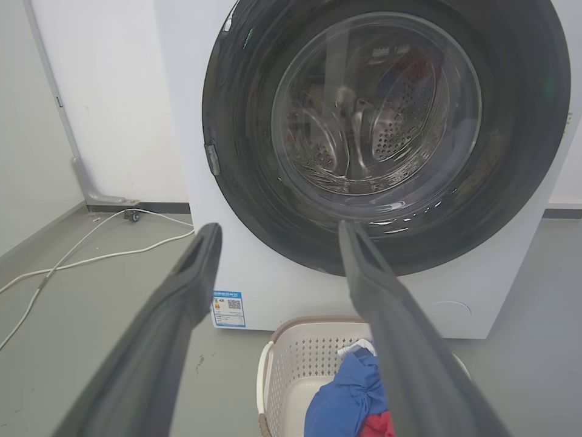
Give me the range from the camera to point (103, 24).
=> 90.3 centimetres
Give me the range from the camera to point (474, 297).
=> 58.8 centimetres
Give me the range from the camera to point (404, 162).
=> 50.7 centimetres
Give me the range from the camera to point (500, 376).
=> 60.2 centimetres
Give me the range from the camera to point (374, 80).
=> 43.6 centimetres
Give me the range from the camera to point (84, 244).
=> 106.6 centimetres
